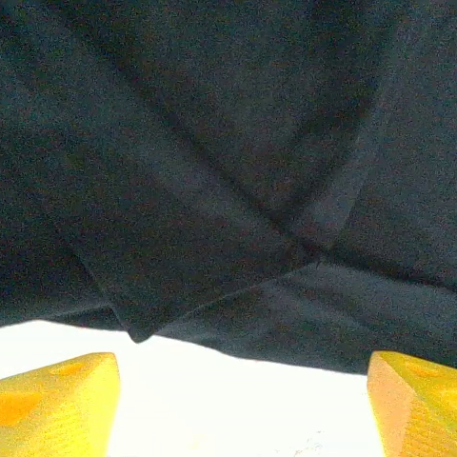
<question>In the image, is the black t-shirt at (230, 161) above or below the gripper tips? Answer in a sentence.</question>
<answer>The black t-shirt at (230, 161) appears above the gripper tips in the image.</answer>
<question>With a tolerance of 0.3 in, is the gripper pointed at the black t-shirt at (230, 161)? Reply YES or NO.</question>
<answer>NO.</answer>
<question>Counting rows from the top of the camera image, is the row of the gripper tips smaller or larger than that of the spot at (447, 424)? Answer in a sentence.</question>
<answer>The row number is smaller for the gripper tips.</answer>
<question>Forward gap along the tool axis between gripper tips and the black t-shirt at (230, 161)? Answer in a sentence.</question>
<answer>To be level with the black t-shirt at (230, 161), the gripper must still advance 12.7 cm.</answer>
